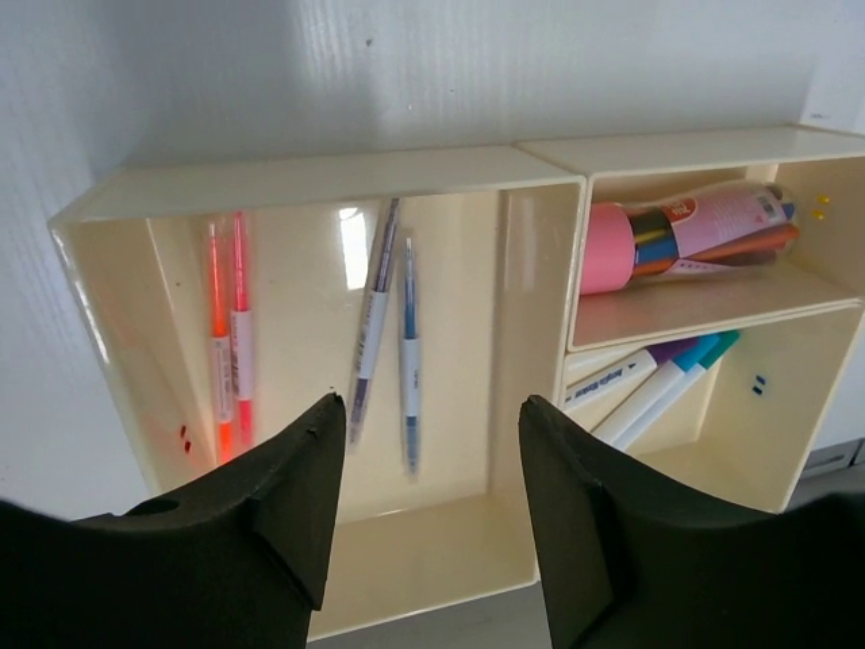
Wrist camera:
(1) Based on the image, should the gripper go right or left to steer clear of the red pen at [241, 314]?
(A) right (B) left
Solution: A
(2) Horizontally, is the gripper on the left of the blue pen at [410, 358]?
(A) Yes (B) No
Solution: B
